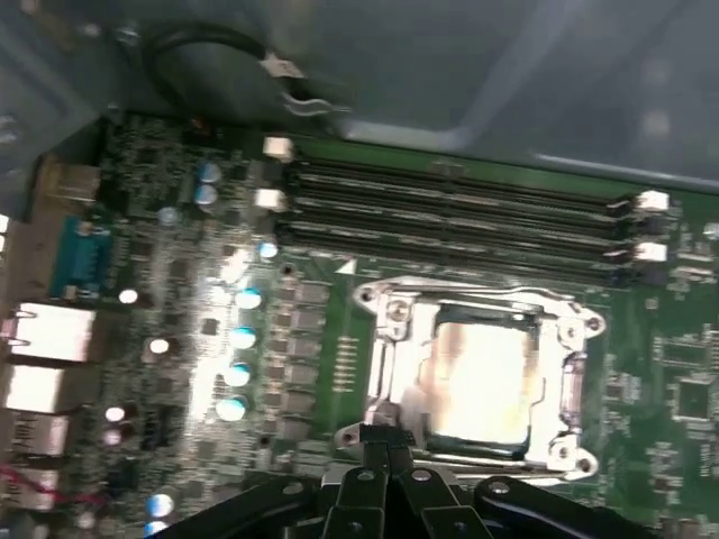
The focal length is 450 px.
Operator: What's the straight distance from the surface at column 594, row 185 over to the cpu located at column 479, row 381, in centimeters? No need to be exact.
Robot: 10 centimeters.
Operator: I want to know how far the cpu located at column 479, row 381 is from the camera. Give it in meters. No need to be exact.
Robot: 0.17 meters.
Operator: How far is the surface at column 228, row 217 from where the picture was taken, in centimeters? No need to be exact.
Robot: 18 centimeters.
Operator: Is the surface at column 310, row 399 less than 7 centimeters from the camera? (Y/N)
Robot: N.
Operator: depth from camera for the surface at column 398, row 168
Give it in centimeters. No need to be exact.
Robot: 19 centimeters.
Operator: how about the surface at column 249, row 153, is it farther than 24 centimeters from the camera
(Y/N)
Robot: N.
